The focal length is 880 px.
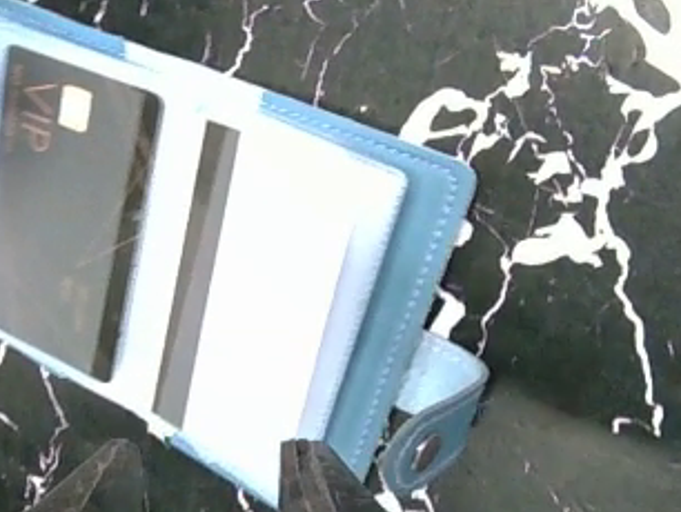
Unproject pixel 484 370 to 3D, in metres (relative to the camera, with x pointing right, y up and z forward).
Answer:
(0.034, -0.028, 0.211)

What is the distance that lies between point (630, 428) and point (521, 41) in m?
0.088

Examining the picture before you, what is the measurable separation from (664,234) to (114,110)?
5.39 inches

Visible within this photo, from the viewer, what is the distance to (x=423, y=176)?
206 millimetres

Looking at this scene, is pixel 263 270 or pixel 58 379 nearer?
pixel 263 270

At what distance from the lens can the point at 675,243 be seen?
0.190 metres

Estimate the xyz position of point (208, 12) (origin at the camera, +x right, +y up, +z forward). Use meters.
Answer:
(-0.034, 0.061, 0.227)

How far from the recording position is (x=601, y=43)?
0.624 ft

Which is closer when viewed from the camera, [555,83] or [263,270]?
[555,83]

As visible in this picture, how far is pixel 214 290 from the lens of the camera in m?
0.227

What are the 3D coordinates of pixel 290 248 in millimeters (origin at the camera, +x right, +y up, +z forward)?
(-13, 2, 216)

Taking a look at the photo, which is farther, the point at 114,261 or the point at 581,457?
the point at 114,261

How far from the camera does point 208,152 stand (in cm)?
22.2

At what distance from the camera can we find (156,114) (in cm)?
22.6

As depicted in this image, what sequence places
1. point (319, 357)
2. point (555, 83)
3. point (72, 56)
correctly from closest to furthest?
point (555, 83) → point (319, 357) → point (72, 56)

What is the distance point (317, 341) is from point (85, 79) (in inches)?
3.69

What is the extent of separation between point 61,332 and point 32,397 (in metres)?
0.042

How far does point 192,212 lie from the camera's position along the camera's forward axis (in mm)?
226

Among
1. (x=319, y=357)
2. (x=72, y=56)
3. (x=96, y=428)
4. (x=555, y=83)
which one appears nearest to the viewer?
(x=555, y=83)

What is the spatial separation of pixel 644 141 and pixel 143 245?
0.125 m

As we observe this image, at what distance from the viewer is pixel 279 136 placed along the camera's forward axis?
0.215m

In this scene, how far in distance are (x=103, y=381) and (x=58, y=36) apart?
3.84 inches

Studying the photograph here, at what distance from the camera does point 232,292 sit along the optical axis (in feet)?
0.736
